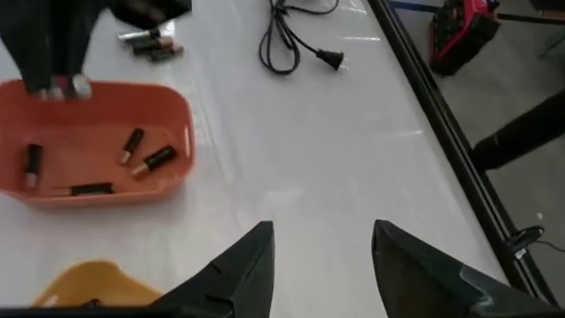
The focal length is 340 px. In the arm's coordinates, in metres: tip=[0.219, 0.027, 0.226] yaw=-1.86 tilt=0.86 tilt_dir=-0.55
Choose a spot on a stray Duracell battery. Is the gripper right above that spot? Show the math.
Stray Duracell battery: pixel (34, 150)
Where the gripper would land: (235, 312)
Offset right in the image ~ -0.191 m
Offset up in the image ~ 0.125 m
Image right, in the arm's axes = (cos(yaw), sin(yaw)) = (cos(-1.86), sin(-1.86)) = (-0.285, -0.958)
Image up, in the arm's axes = (-sin(yaw), cos(yaw)) = (0.958, -0.285)
Move = offset right * image right + offset up * image up = -0.191 * (-0.285, -0.958) + 0.125 * (0.958, -0.285) = (0.174, 0.147) m
Goal = tip + move = (0.219, 0.027) + (0.174, 0.147) = (0.393, 0.174) m
Distance to move = sqrt(0.174**2 + 0.147**2) = 0.228 m
Lined up (within 0.02 m)? 0.228 >= 0.02, so no
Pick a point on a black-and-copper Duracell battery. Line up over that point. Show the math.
Black-and-copper Duracell battery: pixel (165, 155)
Where the gripper would land: (235, 312)
Offset right in the image ~ -0.083 m
Offset up in the image ~ 0.140 m
Image right, in the arm's axes = (cos(yaw), sin(yaw)) = (cos(-1.86), sin(-1.86)) = (-0.285, -0.958)
Image up, in the arm's axes = (-sin(yaw), cos(yaw)) = (0.958, -0.285)
Move = offset right * image right + offset up * image up = -0.083 * (-0.285, -0.958) + 0.140 * (0.958, -0.285) = (0.158, 0.040) m
Goal = tip + move = (0.219, 0.027) + (0.158, 0.040) = (0.377, 0.067) m
Distance to move = sqrt(0.158**2 + 0.040**2) = 0.163 m
Lined up to begin with (within 0.02 m)? 0.163 >= 0.02, so no
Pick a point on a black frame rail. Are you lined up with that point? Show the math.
Black frame rail: pixel (520, 268)
Where the gripper would land: (235, 312)
Offset right in the image ~ 0.360 m
Offset up in the image ~ 0.062 m
Image right, in the arm's axes = (cos(yaw), sin(yaw)) = (cos(-1.86), sin(-1.86)) = (-0.285, -0.958)
Image up, in the arm's axes = (-sin(yaw), cos(yaw)) = (0.958, -0.285)
Move = offset right * image right + offset up * image up = 0.360 * (-0.285, -0.958) + 0.062 * (0.958, -0.285) = (-0.043, -0.363) m
Goal = tip + move = (0.219, 0.027) + (-0.043, -0.363) = (0.176, -0.336) m
Distance to move = sqrt((-0.043)**2 + (-0.363)**2) = 0.366 m
Lined up (within 0.02 m)? 0.366 >= 0.02, so no
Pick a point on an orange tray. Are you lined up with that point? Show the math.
Orange tray: pixel (79, 129)
Where the gripper would land: (235, 312)
Offset right in the image ~ -0.165 m
Offset up in the image ~ 0.158 m
Image right, in the arm's axes = (cos(yaw), sin(yaw)) = (cos(-1.86), sin(-1.86)) = (-0.285, -0.958)
Image up, in the arm's axes = (-sin(yaw), cos(yaw)) = (0.958, -0.285)
Move = offset right * image right + offset up * image up = -0.165 * (-0.285, -0.958) + 0.158 * (0.958, -0.285) = (0.198, 0.113) m
Goal = tip + move = (0.219, 0.027) + (0.198, 0.113) = (0.417, 0.140) m
Distance to move = sqrt(0.198**2 + 0.113**2) = 0.228 m
Lined up (within 0.02 m)? 0.228 >= 0.02, so no
